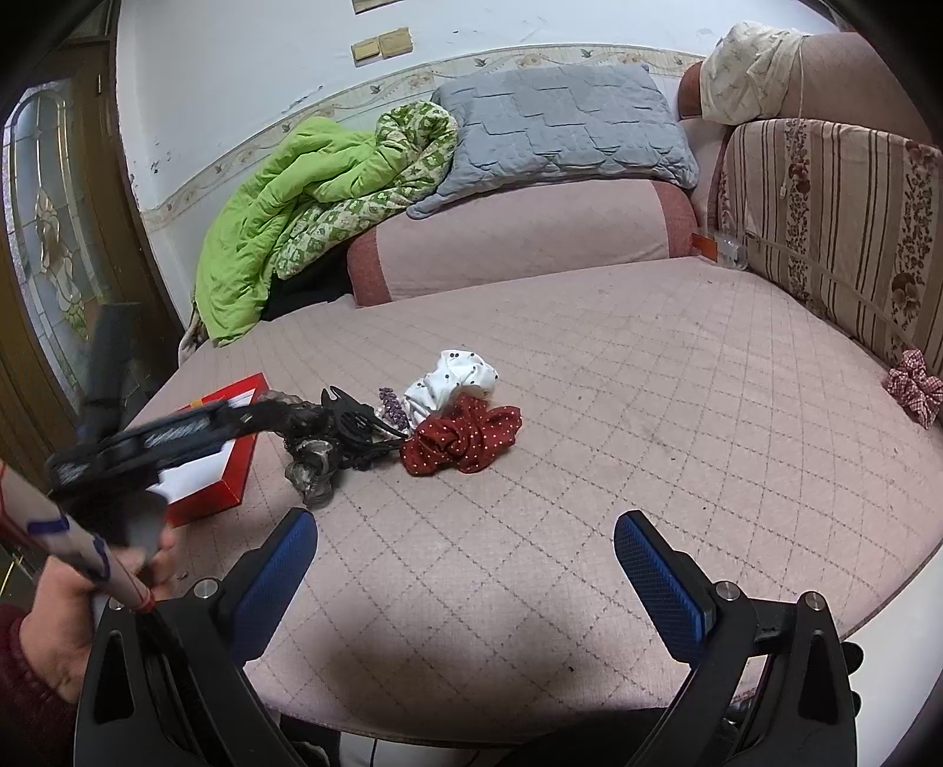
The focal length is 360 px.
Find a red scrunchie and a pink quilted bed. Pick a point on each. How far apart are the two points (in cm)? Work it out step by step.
Red scrunchie: pixel (462, 442), depth ≈ 26.9 cm
Pink quilted bed: pixel (589, 413), depth ≈ 31.7 cm
Gap in the image plane ≈ 11.6 cm
Depth gap = 31.7 − 26.9 = 4.8 cm
Distance = √(gap in the image plane² + depth gap²) = √(11.6² + 4.8²) = 12.6 cm
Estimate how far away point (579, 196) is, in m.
0.641
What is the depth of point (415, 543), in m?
0.238
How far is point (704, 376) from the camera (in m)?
0.315
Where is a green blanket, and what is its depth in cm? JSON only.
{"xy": [293, 201], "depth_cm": 73.8}
